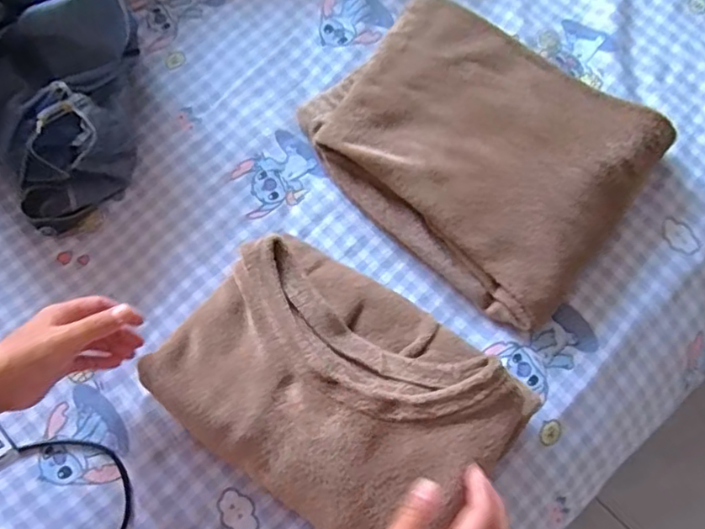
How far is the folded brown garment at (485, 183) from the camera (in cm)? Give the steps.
Opposite edges: (306, 103), (574, 286)
Actual size ≈ 35.3 cm
Size in the image = √((574 − 306)² + (286 − 103)²) = 325 px
Focal length ≈ 610 px
Distance from the camera = focal length × actual size ÷ size in the image = 610 × 35.3 ÷ 325 = 66.3 cm
